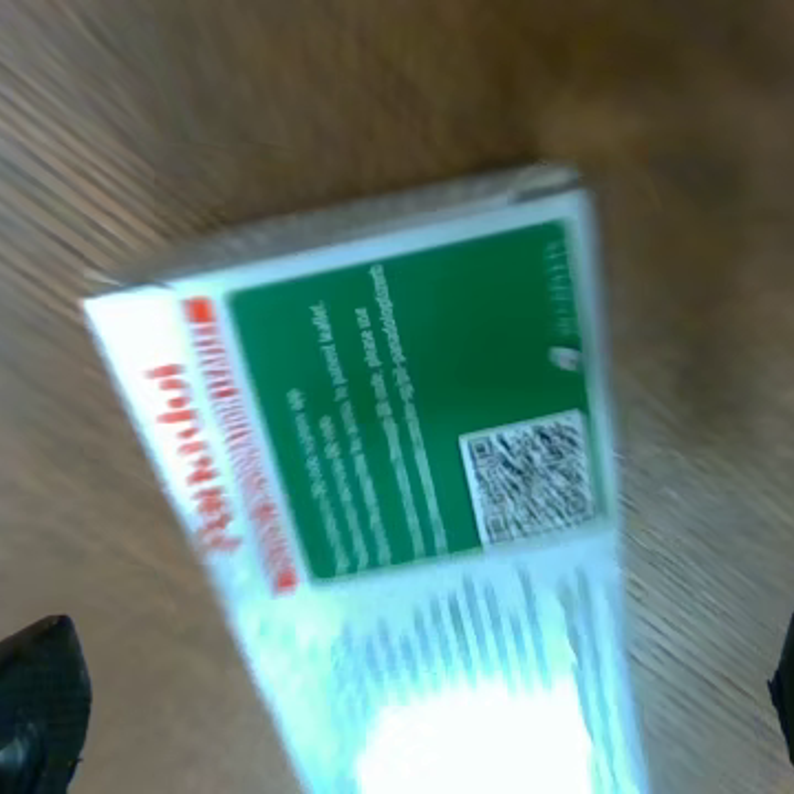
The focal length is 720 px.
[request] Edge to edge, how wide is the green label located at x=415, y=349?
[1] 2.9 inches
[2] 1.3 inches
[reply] [2] 1.3 inches
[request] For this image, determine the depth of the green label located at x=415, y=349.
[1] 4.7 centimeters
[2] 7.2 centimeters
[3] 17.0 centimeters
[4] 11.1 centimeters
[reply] [2] 7.2 centimeters
